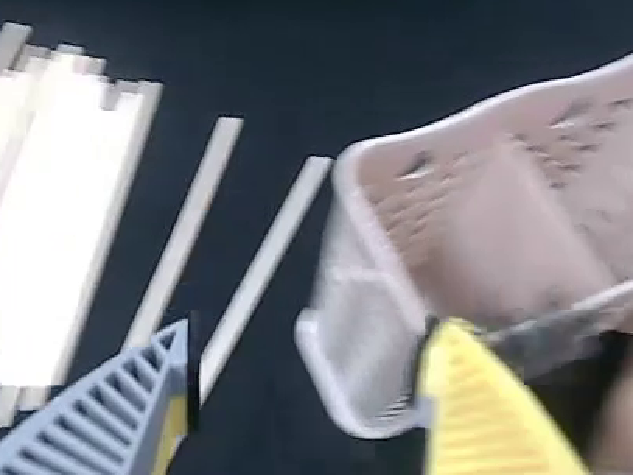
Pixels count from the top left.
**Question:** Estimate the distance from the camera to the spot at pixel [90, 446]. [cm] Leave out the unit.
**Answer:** 9.6

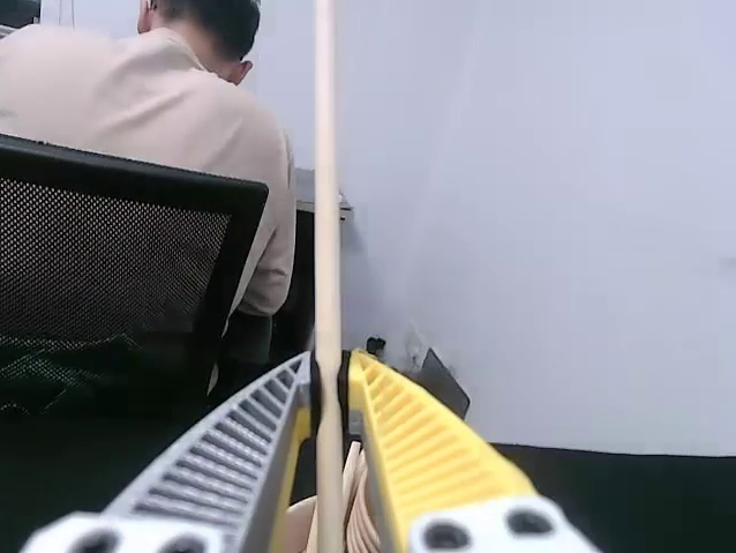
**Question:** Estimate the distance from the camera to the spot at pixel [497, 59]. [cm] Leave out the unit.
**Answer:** 124.2

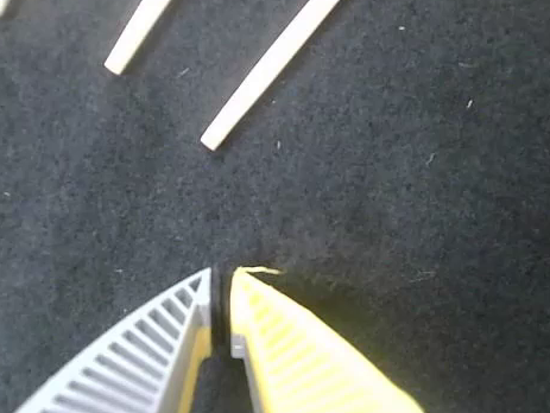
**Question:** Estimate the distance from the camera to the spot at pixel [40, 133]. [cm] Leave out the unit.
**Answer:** 13.5

